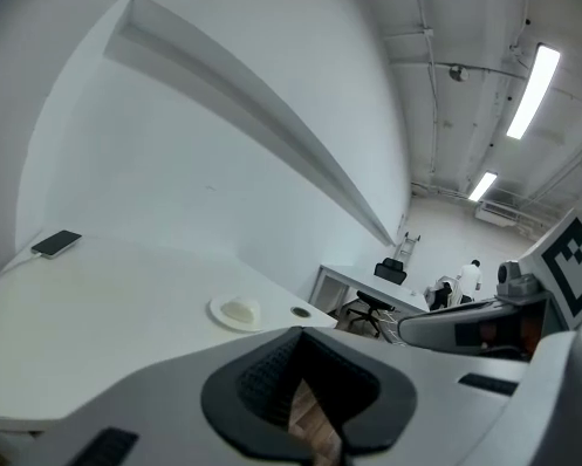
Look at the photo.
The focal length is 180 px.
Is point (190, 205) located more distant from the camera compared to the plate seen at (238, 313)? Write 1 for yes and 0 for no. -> 1
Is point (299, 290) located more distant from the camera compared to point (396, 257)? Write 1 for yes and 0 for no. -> 0
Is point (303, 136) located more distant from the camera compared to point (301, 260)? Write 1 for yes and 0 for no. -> 0
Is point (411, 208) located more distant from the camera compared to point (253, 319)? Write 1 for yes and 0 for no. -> 1
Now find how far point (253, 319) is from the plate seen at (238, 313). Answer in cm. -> 3.6 cm
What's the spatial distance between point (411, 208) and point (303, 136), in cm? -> 474.0 cm
